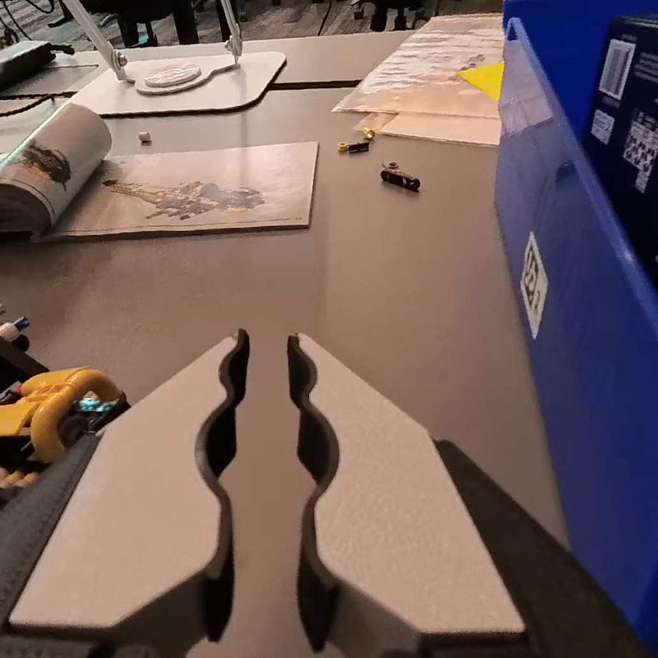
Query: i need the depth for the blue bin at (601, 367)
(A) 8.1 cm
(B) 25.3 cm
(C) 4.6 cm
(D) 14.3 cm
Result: D
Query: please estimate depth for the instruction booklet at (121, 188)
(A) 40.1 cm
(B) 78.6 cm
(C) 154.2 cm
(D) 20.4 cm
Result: A
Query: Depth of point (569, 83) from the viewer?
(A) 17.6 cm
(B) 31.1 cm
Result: B
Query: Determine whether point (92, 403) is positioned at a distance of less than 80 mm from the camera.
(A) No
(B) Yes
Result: A
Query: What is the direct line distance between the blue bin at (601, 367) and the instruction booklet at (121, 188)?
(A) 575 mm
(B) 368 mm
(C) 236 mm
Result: B
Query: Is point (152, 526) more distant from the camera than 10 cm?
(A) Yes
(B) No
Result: B
